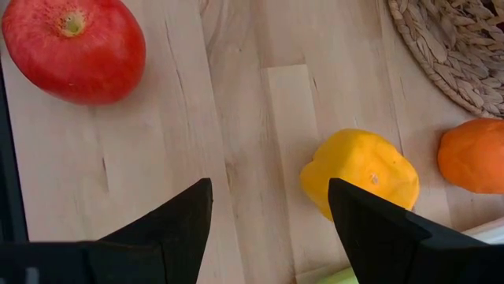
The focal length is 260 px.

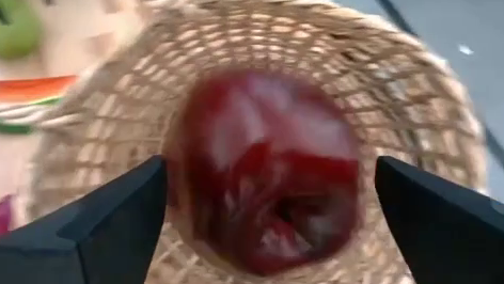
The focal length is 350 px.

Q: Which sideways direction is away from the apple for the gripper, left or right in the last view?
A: right
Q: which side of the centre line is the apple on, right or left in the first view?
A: left
